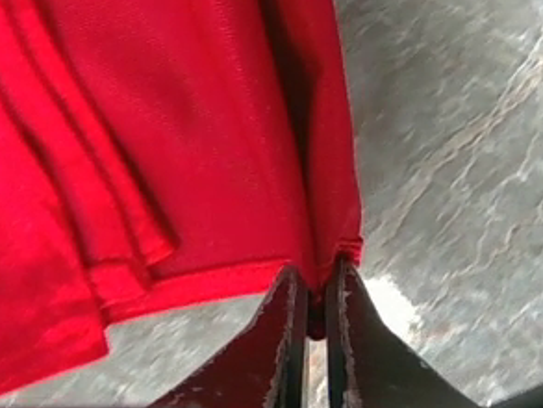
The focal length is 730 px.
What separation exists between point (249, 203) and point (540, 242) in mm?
64

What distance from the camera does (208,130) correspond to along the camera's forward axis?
0.518ft

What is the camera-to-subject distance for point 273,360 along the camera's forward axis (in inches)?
3.75

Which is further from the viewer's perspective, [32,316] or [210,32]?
[32,316]

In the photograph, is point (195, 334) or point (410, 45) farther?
point (195, 334)

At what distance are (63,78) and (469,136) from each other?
0.087 meters

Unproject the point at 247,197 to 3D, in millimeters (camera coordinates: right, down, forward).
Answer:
(-5, -1, 161)

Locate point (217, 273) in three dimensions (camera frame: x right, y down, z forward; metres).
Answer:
(-0.012, 0.016, 0.170)

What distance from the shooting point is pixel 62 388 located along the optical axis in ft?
0.635

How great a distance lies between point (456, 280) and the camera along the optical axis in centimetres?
16.2

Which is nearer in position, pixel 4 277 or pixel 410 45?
pixel 410 45

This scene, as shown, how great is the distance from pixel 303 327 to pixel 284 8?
65 millimetres

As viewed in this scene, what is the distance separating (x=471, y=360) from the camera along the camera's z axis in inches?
6.62

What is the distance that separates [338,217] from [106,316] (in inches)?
2.60

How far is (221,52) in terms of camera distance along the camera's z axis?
14.5cm

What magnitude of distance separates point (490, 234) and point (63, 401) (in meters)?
0.118

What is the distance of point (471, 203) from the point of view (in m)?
0.155

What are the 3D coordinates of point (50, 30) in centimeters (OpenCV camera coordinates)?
(-4.6, -3.7, 15.6)

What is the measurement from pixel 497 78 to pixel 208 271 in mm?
78

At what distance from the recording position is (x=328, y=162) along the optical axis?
148 millimetres

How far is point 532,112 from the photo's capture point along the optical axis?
14.6 cm
